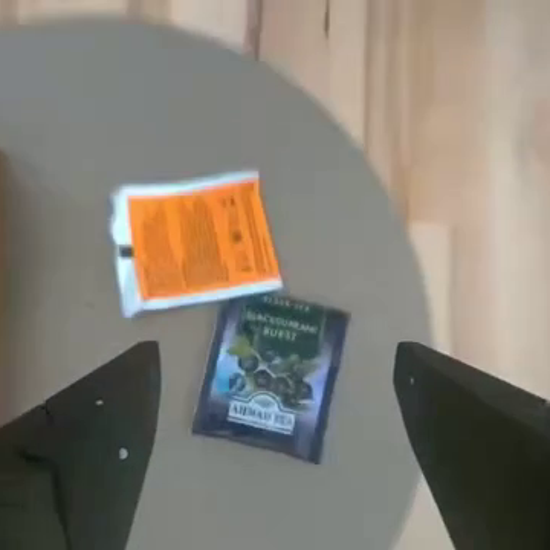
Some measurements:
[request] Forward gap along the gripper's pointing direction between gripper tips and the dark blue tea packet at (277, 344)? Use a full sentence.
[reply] In the pointing direction, the distance still to close between the jaws and the dark blue tea packet at (277, 344) is 125 mm.
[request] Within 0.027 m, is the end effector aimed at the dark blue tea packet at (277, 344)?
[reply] nope
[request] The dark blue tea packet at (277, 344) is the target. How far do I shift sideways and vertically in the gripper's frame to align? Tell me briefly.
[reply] The gripper should go 9 mm right and 63 mm down.
